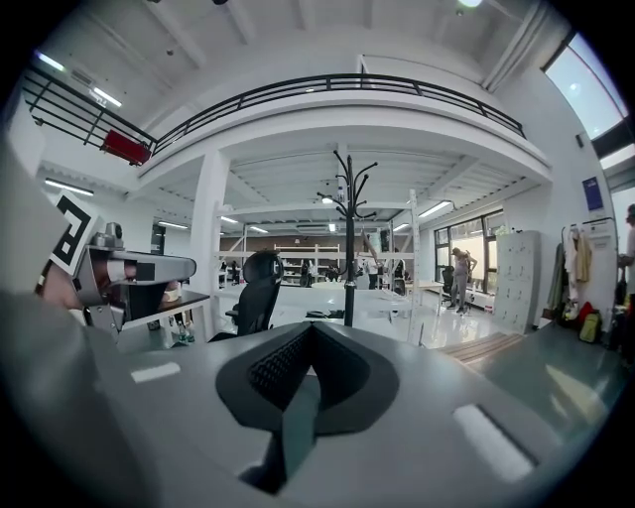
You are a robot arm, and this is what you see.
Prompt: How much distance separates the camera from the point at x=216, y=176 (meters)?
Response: 1.423 m.

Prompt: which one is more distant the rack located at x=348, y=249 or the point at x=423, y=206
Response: The point at x=423, y=206.

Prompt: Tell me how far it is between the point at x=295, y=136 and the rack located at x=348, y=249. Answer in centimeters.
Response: 132.4 cm.

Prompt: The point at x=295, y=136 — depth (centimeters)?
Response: 131.0 cm.

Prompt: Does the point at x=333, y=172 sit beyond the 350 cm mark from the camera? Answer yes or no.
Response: No.

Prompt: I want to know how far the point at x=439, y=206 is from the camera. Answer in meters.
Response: 2.586 m.

